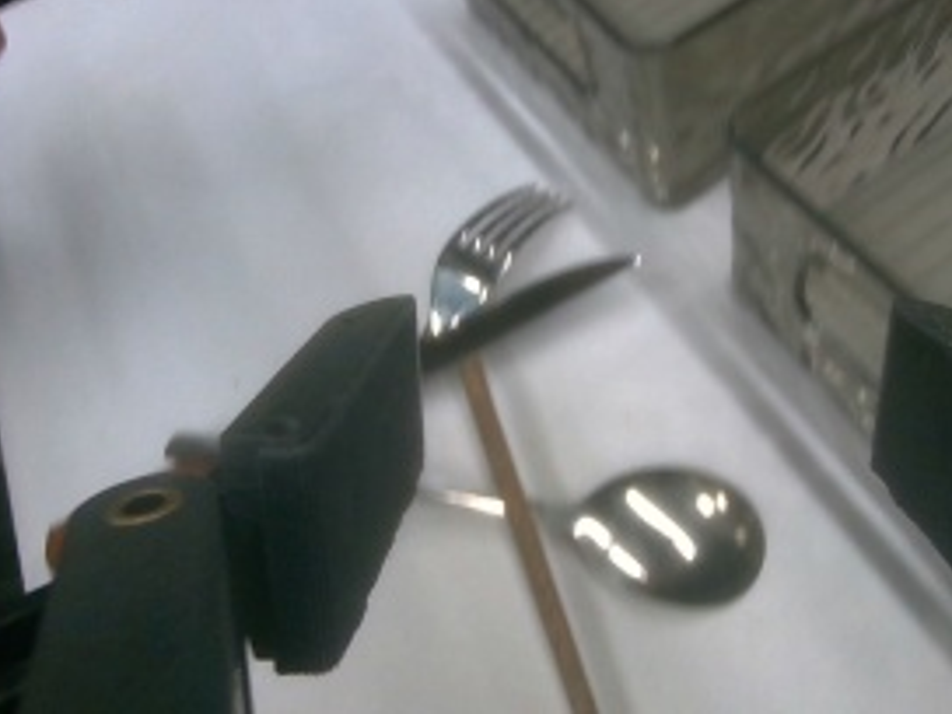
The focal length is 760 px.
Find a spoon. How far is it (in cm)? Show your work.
Location: (666, 530)
Opposite edges: (570, 507), (763, 556)
Span in the image = √((763 - 570)² + (556 - 507)²) = 199 px
True span ≈ 5.6 cm
Depth = focal length · true span / span in the image = 760 · 5.6 / 199 = 21.4 cm
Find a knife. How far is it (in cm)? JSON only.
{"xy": [537, 299], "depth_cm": 24.2}
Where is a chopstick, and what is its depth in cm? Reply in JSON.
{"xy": [474, 372], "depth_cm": 24.7}
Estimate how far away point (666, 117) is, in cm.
22.4
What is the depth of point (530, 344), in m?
0.251
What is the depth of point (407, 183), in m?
0.292
